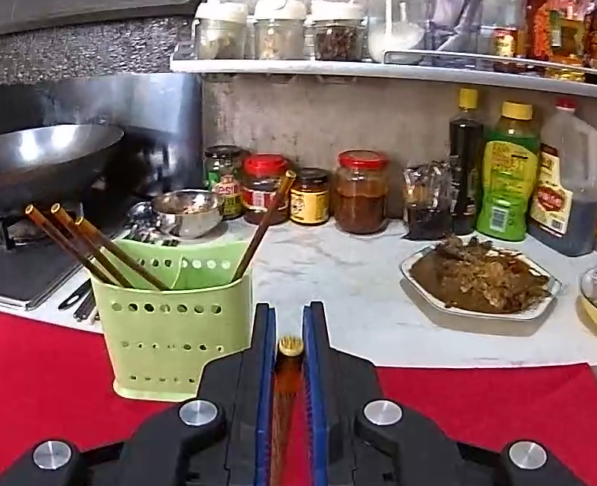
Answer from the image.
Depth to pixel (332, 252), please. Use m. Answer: 0.753
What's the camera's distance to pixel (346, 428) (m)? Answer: 0.075
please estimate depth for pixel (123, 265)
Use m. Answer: 0.436
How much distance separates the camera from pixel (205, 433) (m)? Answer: 0.072
